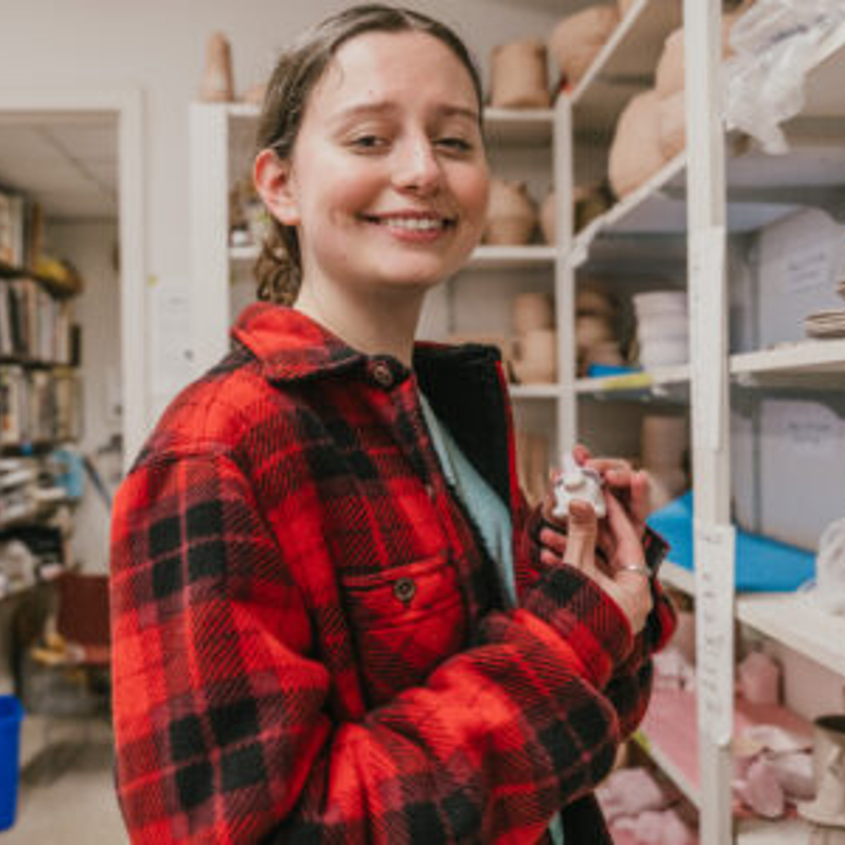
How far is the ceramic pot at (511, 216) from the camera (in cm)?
245.7
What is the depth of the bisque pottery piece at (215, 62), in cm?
240.6
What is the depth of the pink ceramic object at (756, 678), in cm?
199.9
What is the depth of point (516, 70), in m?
2.447
